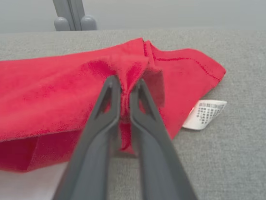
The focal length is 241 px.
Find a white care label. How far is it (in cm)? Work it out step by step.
Pixel: (206, 113)
Endpoints: (190, 129), (215, 100)
Size in the image = √((215 − 190)² + (129 − 100)²) = 38 px
True size ≈ 3.3 cm
Depth = focal length × true size ÷ size in the image = 241 × 3.3 ÷ 38 = 20.9 cm
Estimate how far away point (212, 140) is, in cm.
19.4
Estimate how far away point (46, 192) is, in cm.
17.2
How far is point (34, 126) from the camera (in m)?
0.133
